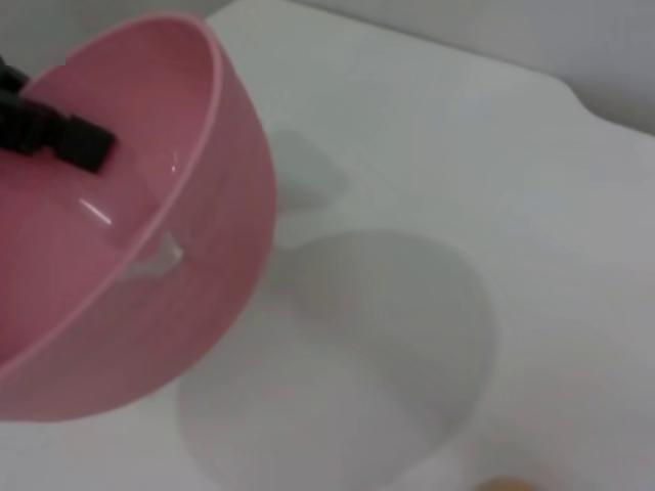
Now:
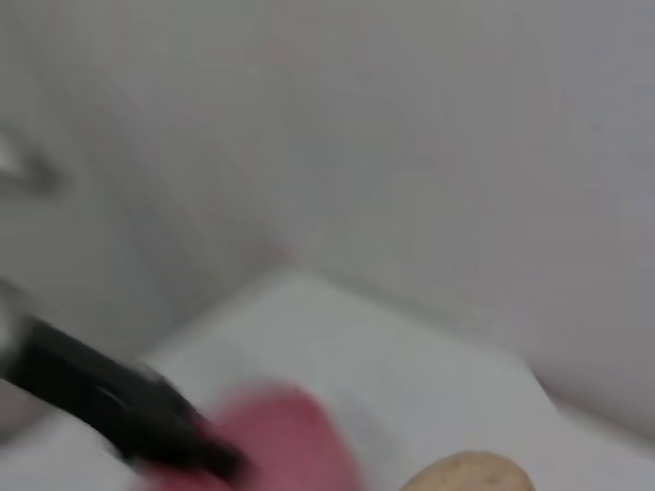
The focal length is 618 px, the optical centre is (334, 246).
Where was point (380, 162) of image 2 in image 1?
out of view
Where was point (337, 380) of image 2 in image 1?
[302, 99]
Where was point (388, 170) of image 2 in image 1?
out of view
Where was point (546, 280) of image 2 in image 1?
out of view
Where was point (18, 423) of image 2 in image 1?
out of view
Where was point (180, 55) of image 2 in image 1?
out of view
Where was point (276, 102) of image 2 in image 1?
out of view
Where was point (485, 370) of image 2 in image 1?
[493, 75]
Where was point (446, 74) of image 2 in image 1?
out of view
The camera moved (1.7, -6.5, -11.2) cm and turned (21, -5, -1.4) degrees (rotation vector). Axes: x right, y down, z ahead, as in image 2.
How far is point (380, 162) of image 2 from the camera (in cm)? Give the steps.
Same point in image 1: out of view, so can't triangulate
Estimated depth ≈ 53.2 cm
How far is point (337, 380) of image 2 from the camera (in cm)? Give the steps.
Same point in image 1: (302, 99)
Lens distortion: small
Without the rotation = (302, 99) rotated by (-21, 5, 1.4) degrees = (357, 329)
Disparity in y = 329 - 380 = -51 px
Pixels from centre = 329 - 246 = 83 px
Depth = (focal length × move down - pixels from centre × move ahead) / disparity = (618 × (-6.5) - 83 × (-11.2)) / (-51) = (-4017 - (-929.6)) / (-51) = -3087.4 / (-51) = 60.5 cm
